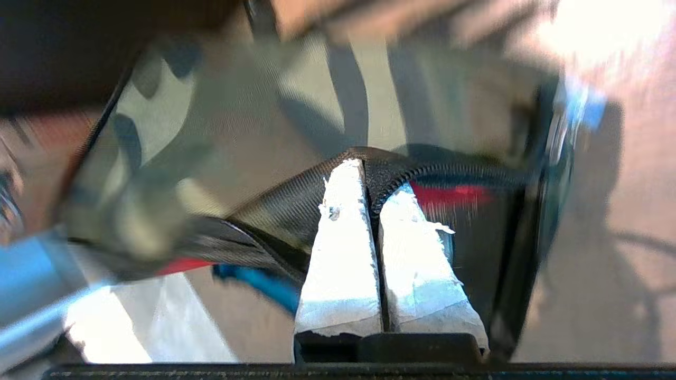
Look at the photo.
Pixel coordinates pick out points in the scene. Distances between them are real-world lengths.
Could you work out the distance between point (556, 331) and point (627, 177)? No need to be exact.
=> approx 17 centimetres
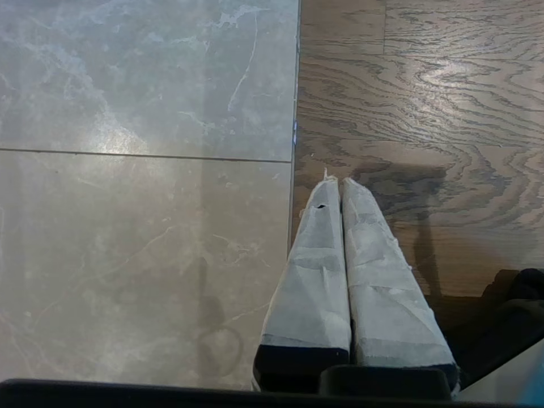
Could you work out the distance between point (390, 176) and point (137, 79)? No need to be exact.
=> approx 42 centimetres
